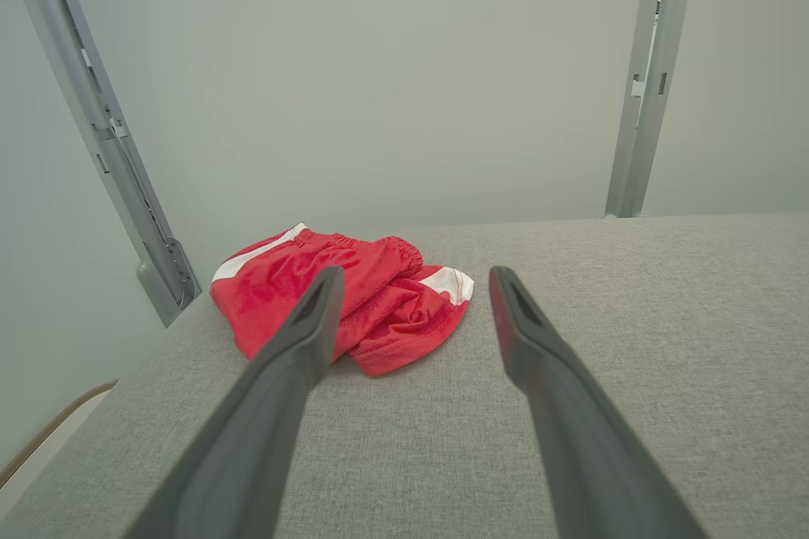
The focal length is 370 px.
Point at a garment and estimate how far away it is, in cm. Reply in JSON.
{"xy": [404, 296], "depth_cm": 28.8}
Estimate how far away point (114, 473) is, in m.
0.225
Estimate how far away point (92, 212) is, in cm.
61.5
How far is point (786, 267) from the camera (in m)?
0.313
